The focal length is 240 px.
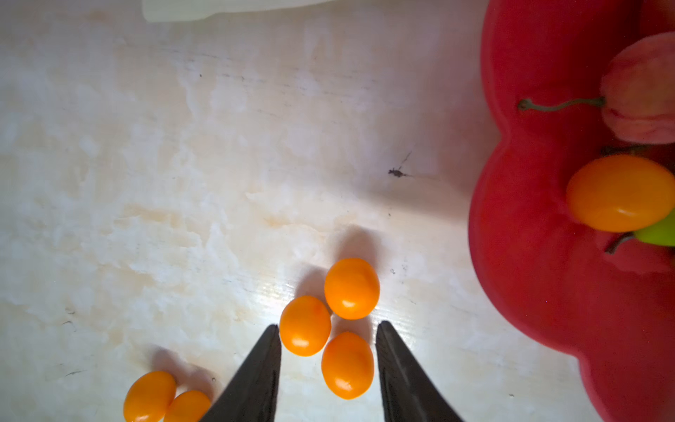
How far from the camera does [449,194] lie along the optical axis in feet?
0.46

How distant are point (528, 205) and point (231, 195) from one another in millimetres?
176

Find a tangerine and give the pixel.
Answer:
[617,193]

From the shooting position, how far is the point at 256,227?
0.17 meters

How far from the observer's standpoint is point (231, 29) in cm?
14.9

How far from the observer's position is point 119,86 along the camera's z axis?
16.9 centimetres

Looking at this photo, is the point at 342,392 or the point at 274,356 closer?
the point at 274,356

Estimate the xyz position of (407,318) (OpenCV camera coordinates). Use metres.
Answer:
(0.052, 0.072, 0.156)

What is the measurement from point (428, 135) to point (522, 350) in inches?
5.39

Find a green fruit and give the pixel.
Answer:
(657, 234)

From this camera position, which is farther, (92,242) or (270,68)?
(92,242)

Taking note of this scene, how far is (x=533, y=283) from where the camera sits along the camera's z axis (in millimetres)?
106

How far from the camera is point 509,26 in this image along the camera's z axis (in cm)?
8.8

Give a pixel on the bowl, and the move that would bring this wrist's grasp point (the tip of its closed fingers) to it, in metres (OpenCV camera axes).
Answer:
(529,292), offset (0.088, -0.013, 0.009)

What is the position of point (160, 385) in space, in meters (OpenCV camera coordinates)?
(-0.130, 0.133, 0.182)

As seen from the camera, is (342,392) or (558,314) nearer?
(558,314)

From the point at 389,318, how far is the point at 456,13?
0.17 m

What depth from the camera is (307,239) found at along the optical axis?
0.16 metres

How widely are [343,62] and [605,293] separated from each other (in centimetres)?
17.9

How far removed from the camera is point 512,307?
9.6 cm
